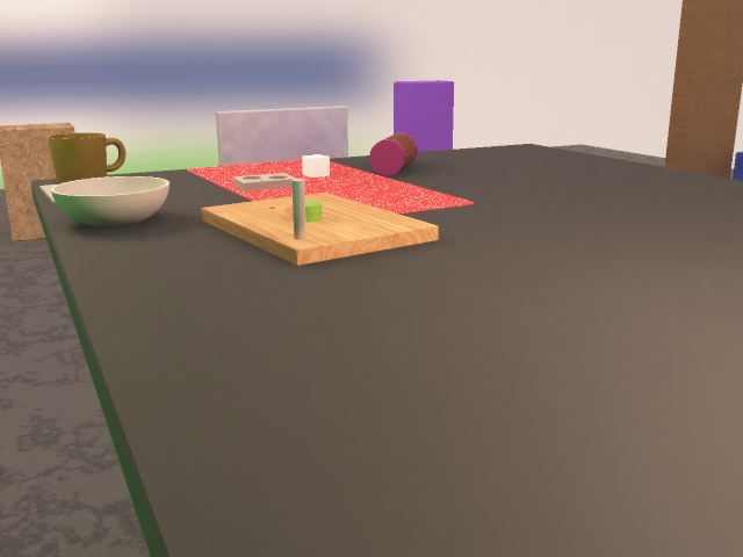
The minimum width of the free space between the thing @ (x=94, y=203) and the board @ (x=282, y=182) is 14.8 cm.
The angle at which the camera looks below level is 17 deg.
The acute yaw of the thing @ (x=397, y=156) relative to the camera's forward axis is 15 deg.
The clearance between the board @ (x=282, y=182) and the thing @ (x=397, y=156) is 12.7 cm.
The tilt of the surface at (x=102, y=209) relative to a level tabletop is 64 deg.
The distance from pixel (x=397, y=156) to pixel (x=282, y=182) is 18.1 cm.
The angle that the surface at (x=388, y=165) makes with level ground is 90 deg.
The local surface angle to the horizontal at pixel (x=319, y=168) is 90 deg.
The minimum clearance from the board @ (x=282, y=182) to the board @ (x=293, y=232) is 12.2 cm.
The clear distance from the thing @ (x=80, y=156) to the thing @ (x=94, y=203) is 18.7 cm.
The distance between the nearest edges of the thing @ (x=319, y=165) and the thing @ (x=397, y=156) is 5.8 cm.
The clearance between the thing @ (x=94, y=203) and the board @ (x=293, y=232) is 3.9 cm.
